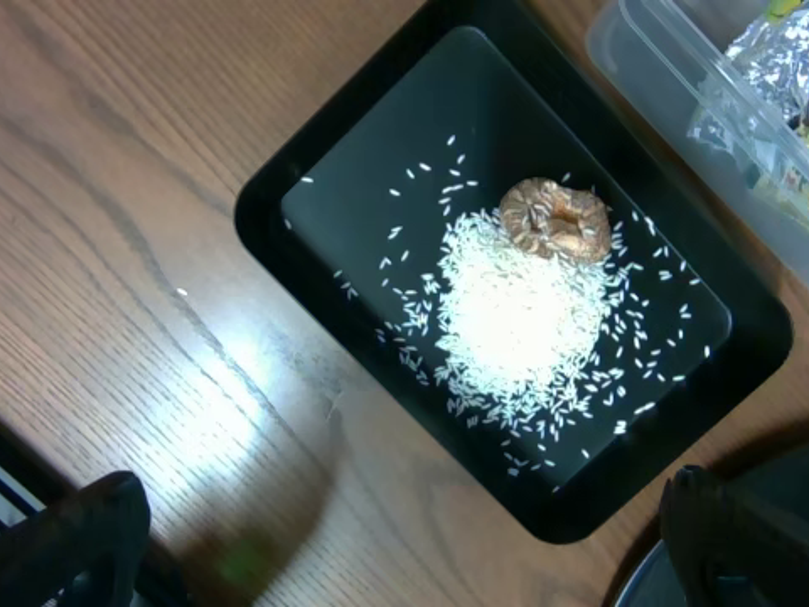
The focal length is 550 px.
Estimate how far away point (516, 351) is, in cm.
33.1
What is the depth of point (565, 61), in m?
0.279
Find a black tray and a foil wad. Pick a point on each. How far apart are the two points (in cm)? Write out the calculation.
Black tray: pixel (472, 81), depth: about 31.1 cm
Foil wad: pixel (779, 53), depth: about 28.9 cm
Difference in the image plane: about 16.2 cm
Depth difference = 31.1 - 28.9 = 2.2 cm
Total distance = sqrt(difference in the image plane^2 + depth difference^2) = sqrt(16.2^2 + 2.2^2) = 16.3 cm
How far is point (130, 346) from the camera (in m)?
0.334
